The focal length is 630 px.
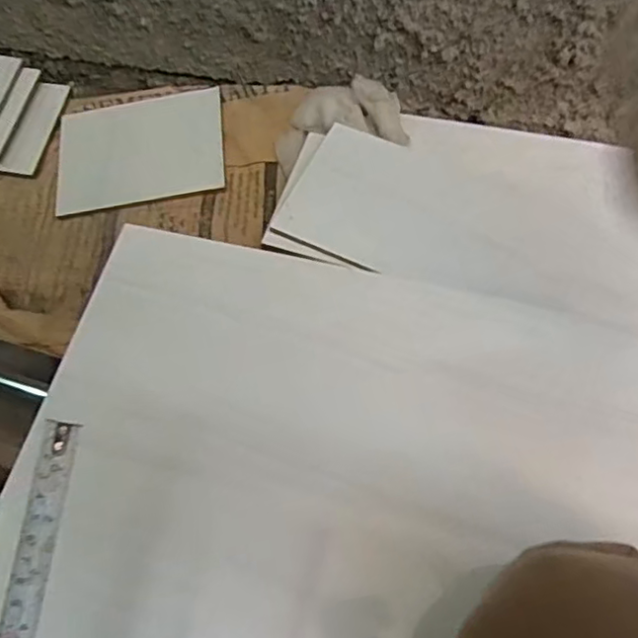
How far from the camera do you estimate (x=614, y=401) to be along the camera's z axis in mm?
553

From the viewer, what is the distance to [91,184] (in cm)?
78.0

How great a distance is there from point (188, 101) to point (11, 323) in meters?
0.35

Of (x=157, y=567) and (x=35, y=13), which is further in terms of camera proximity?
(x=35, y=13)

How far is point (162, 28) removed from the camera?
737 mm

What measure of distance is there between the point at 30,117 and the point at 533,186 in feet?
2.08

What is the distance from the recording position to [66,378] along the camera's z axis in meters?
0.54

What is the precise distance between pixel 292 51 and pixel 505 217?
0.31 metres

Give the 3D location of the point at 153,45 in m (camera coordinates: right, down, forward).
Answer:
(-0.202, -0.333, 0.764)

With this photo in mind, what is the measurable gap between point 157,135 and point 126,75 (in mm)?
116

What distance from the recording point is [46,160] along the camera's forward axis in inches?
31.44

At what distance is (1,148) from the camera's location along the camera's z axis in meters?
0.79

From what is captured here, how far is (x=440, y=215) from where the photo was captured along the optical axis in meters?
0.67

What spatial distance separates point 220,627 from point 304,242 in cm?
36.7

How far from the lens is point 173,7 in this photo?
2.320ft

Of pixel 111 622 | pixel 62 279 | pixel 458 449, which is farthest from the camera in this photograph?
pixel 62 279

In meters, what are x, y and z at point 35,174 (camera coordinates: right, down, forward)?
(-0.358, -0.183, 0.790)

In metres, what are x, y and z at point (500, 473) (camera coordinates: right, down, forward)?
(0.152, 0.130, 0.527)

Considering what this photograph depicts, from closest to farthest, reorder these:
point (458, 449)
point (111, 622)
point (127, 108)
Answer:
point (111, 622)
point (458, 449)
point (127, 108)

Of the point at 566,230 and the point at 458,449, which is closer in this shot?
the point at 458,449

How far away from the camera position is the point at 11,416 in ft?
2.13

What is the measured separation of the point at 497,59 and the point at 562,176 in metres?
0.15

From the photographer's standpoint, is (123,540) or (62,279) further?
(62,279)
